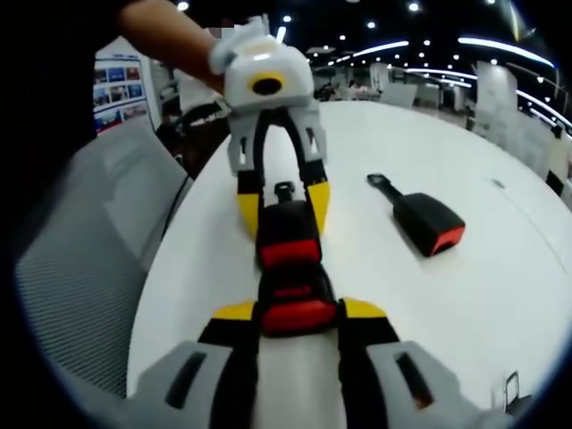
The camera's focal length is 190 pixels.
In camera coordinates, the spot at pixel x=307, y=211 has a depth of 17.2 cm.
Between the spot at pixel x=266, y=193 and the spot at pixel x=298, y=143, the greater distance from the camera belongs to the spot at pixel x=266, y=193.
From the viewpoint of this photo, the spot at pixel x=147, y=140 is 25.8 cm away.
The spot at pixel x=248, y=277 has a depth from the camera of 15.4 cm.
